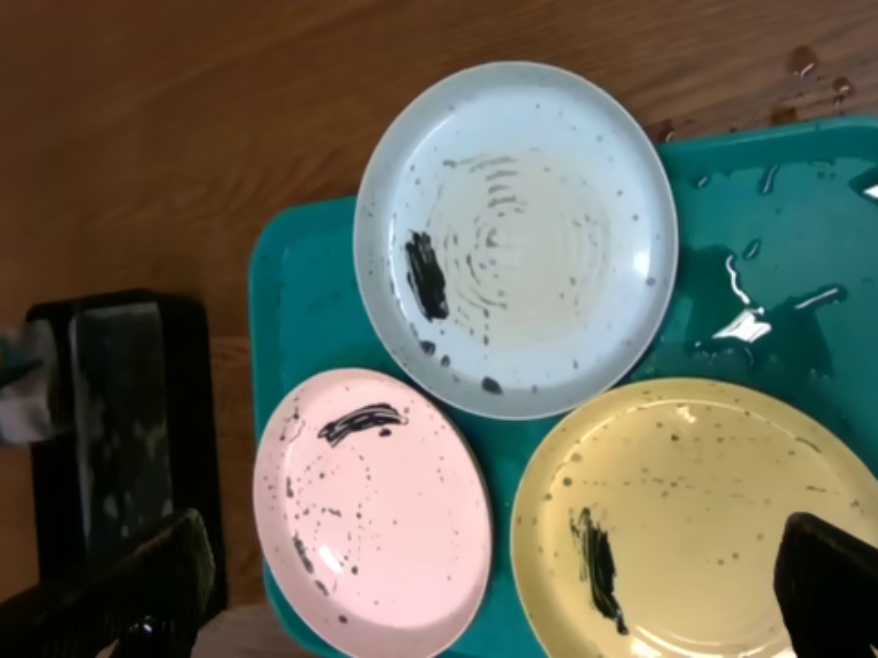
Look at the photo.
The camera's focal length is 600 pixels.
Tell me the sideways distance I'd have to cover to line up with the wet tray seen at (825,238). right by 15.3 cm
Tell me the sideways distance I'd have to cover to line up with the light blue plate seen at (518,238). right by 1.4 cm
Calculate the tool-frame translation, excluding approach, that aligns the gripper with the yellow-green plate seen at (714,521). right by 11.0 cm; down by 13.9 cm
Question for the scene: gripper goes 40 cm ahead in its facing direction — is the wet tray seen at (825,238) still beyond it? no
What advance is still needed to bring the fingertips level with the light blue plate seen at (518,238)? roughly 24.5 cm
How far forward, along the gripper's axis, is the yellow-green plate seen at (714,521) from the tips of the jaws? roughly 15.6 cm
